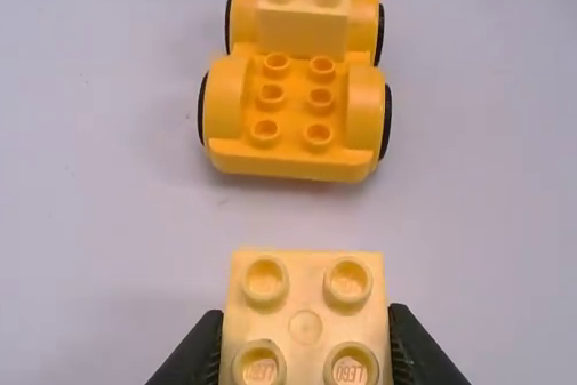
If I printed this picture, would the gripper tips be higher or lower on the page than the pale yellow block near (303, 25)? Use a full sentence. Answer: In the picture, the gripper tips appear lower than the pale yellow block near (303, 25).
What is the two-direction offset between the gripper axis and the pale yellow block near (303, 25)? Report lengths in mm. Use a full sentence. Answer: To center the pale yellow block near (303, 25) on the tool axis, the gripper moves 1 millimetre to the left and 51 millimetres up.
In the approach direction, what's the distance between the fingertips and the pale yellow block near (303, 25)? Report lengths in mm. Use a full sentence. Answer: The forward distance from the fingertips along the tool axis to the pale yellow block near (303, 25) is 89 millimetres.
